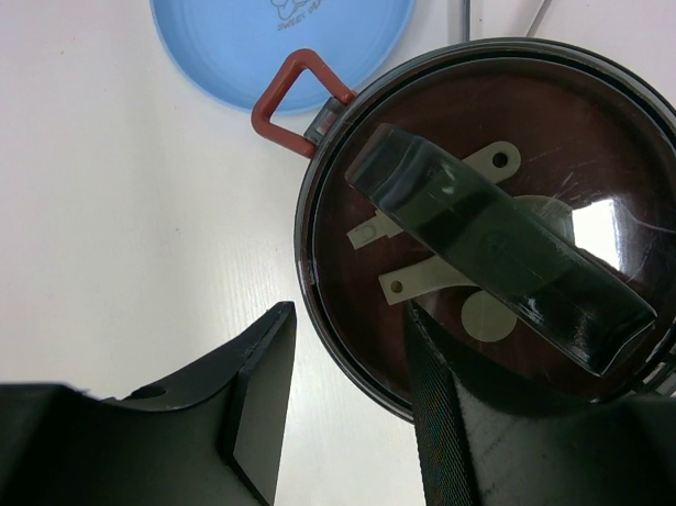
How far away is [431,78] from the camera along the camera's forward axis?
0.15 metres

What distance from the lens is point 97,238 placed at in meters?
0.37

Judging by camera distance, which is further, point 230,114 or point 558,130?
point 230,114

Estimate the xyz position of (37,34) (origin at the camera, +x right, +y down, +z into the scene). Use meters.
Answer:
(-0.257, -0.187, 0.369)

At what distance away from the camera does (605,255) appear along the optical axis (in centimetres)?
14.9

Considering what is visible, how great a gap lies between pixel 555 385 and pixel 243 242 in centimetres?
25.5

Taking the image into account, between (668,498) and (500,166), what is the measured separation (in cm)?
14.0

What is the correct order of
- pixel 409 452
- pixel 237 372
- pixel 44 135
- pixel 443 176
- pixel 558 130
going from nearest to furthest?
pixel 237 372
pixel 443 176
pixel 558 130
pixel 409 452
pixel 44 135

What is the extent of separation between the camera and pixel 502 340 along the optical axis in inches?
6.41

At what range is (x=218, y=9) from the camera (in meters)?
0.34

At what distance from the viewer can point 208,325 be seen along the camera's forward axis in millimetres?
361

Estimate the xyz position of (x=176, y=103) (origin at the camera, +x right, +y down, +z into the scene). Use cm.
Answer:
(-13.2, -12.2, 35.3)

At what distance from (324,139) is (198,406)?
113mm

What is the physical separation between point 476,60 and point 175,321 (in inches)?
12.29

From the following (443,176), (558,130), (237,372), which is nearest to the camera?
(237,372)

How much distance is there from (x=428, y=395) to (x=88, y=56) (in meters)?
0.40

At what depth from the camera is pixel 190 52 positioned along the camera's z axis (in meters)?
0.34

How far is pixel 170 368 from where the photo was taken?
370 mm

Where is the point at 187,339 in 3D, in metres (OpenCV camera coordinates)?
(-0.128, 0.074, 0.365)

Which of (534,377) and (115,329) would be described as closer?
(534,377)

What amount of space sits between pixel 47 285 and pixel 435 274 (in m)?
0.37

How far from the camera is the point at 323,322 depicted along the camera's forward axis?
16.8cm

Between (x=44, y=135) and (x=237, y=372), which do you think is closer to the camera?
(x=237, y=372)
